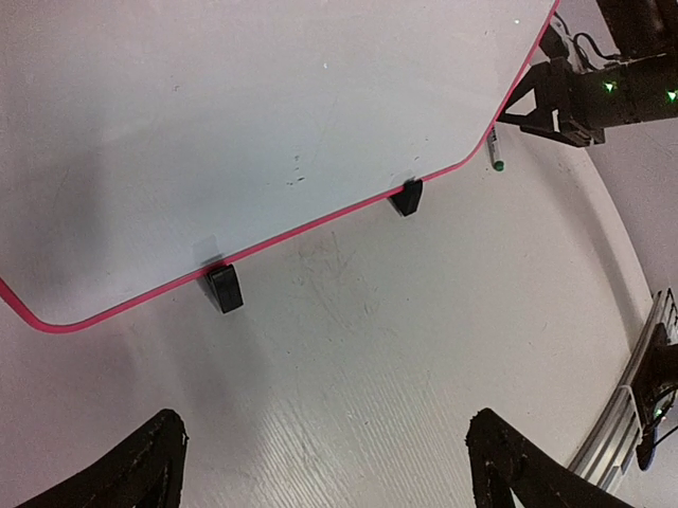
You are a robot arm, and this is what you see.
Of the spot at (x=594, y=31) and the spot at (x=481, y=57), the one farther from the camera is the spot at (x=594, y=31).
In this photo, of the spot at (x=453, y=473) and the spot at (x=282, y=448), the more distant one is the spot at (x=453, y=473).
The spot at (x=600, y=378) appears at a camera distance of 12.9 in.
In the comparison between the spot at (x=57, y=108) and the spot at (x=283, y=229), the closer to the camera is the spot at (x=57, y=108).
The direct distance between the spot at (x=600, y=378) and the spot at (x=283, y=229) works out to 15.9 in.
